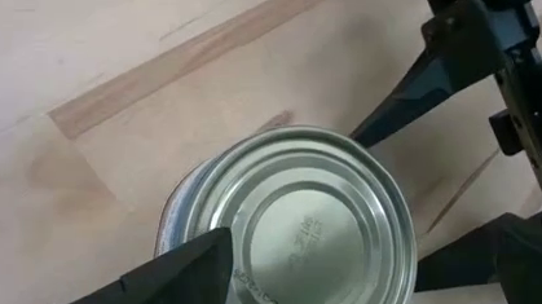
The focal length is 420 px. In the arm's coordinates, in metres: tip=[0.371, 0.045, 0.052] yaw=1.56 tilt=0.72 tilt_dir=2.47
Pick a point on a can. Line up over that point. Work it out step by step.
Can: at (300, 250)
Spot straight below the gripper: (331, 244)
Gap right in the image: about -0.010 m
Gap up in the image: about -0.002 m
Image right, in the arm's axes = (cos(yaw), sin(yaw)) = (cos(1.56), sin(1.56)) = (0.011, 1.000)
Image up, in the arm's axes = (-sin(yaw), cos(yaw)) = (-1.000, 0.011)
Move = gap right * image right + gap up * image up = -0.010 * (0.011, 1.000) + (-0.002) * (-1.000, 0.011) = (0.002, -0.010) m
New position = tip + move = (0.371, 0.045) + (0.002, -0.010) = (0.373, 0.035) m
Distance to move = sqrt(0.002^2 + (-0.010)^2) = 0.010 m
Lined up before the move (within 0.02 m)? 0.010 < 0.02, so yes
